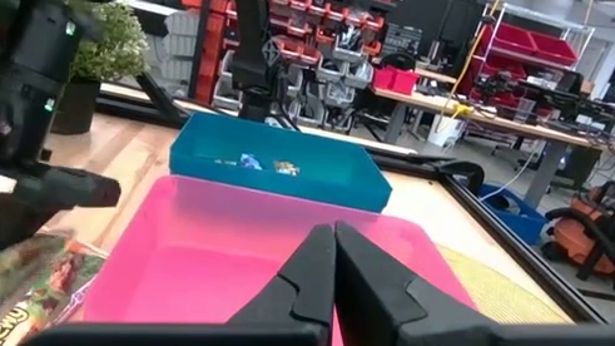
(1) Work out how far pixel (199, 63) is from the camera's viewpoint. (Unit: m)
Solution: Depth: 2.595 m.
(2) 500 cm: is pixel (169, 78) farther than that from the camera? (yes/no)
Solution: No
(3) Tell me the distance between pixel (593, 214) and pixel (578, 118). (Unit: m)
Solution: roughly 1.139 m
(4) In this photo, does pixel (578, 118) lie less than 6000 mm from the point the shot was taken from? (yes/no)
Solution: Yes
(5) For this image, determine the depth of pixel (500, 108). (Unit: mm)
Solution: Roughly 2805 mm.
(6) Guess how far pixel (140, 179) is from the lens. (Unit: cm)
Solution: Roughly 48.5 cm.
